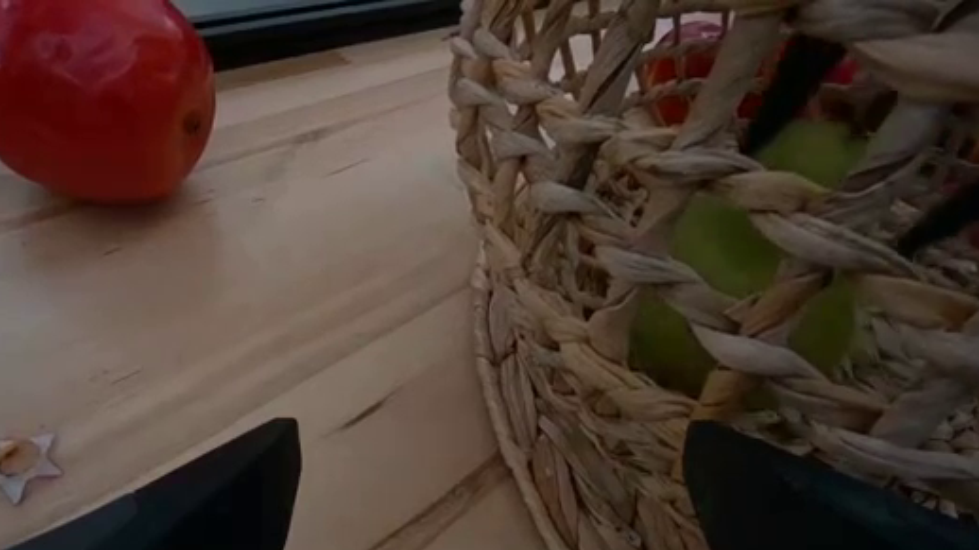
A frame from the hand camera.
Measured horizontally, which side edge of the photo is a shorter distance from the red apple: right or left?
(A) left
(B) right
(A) left
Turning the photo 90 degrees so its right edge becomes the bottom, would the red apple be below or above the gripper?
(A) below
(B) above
(B) above
